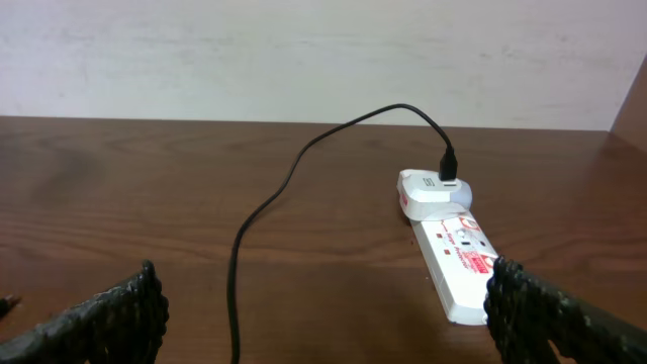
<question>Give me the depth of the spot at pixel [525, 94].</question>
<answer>Close to 59 cm.</answer>
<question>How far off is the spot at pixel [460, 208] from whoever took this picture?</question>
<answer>The spot at pixel [460, 208] sits about 34 cm away.</answer>
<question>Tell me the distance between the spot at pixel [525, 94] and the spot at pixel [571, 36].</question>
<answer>approx 11 cm</answer>
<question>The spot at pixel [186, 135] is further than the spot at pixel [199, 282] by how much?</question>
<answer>26 cm behind.</answer>
